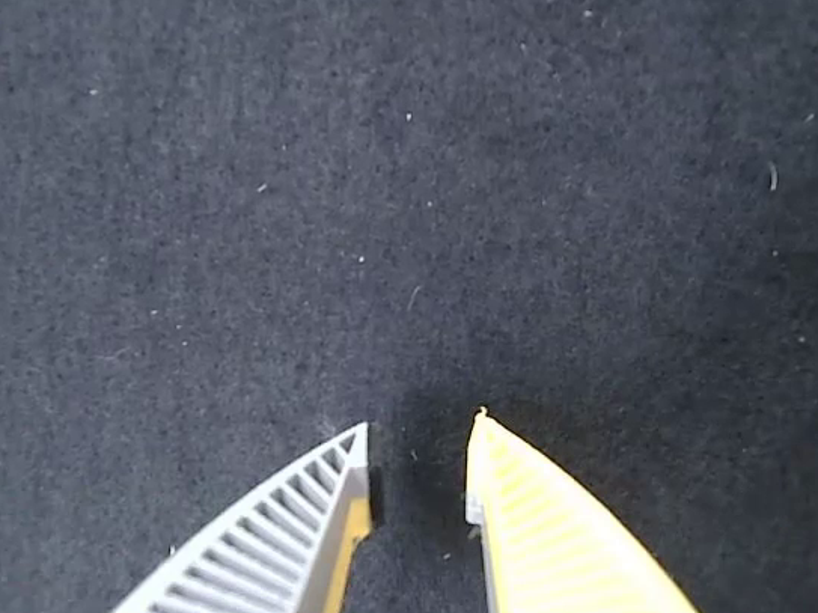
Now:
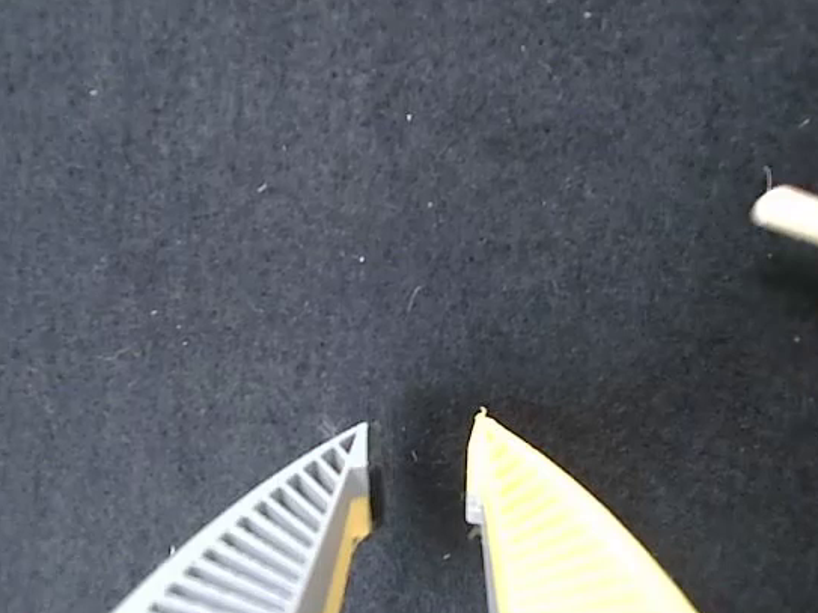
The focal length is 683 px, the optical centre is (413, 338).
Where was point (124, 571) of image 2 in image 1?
[124, 571]
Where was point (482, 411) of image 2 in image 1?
[483, 411]
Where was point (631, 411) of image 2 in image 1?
[632, 412]
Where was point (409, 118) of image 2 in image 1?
[408, 117]
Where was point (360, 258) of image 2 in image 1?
[360, 257]
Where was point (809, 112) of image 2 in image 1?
[814, 107]
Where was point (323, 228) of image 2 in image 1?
[322, 227]
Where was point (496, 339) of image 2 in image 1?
[496, 339]
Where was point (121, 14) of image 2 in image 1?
[120, 13]
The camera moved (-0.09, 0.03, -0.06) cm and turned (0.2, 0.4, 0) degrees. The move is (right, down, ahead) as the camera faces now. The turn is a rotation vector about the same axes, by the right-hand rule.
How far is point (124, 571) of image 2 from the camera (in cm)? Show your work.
Same point in image 1: (124, 571)
Lens distortion: small
Without the rotation = (124, 571) rotated by (-0.2, -0.4, 0) degrees = (118, 574)
Disparity in x = 118 - 124 = -6 px, too small to triangulate
Depth ≈ 14.4 cm
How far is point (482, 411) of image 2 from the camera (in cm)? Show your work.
Same point in image 1: (483, 411)
Lens distortion: small
Without the rotation = (483, 411) rotated by (-0.2, -0.4, 0) degrees = (478, 413)
Disparity in x = 478 - 482 = -4 px, too small to triangulate
Depth ≈ 13.3 cm
